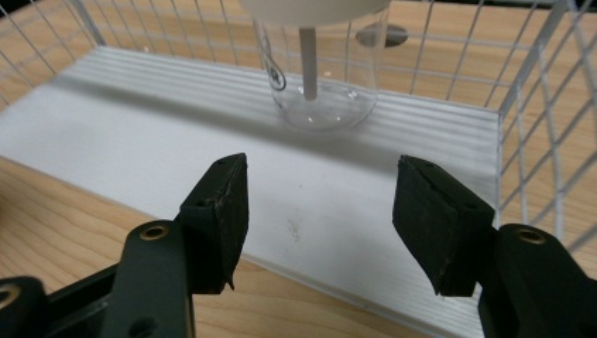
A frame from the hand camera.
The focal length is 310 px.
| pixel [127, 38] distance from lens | 0.365 m |
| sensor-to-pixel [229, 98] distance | 0.244 m |
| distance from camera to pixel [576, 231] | 0.169 m |
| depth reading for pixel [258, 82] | 0.255 m |
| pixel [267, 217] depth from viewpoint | 0.171 m |
